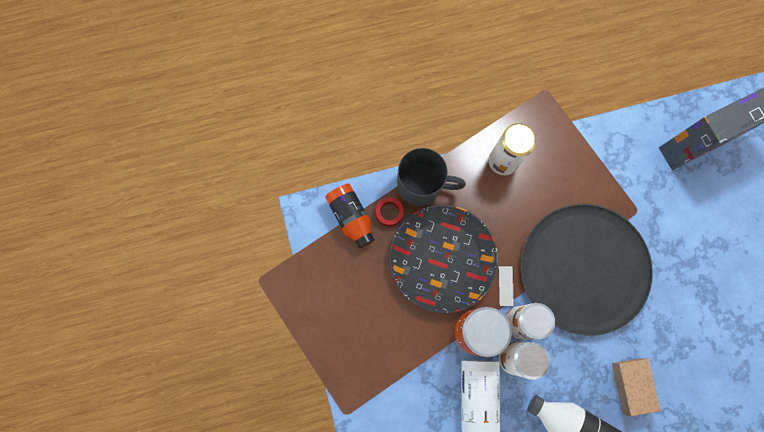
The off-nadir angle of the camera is 10 deg.
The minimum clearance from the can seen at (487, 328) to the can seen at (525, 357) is 11 millimetres.
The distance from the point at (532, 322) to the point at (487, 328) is 67 millimetres.
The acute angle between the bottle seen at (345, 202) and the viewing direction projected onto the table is 32 deg.
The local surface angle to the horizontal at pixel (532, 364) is 0 deg.
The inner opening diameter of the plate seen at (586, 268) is 216 millimetres.
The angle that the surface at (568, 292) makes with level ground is 0 deg.
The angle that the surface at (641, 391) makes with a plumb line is 90 deg.
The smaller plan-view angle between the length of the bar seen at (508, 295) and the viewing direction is 3 deg.
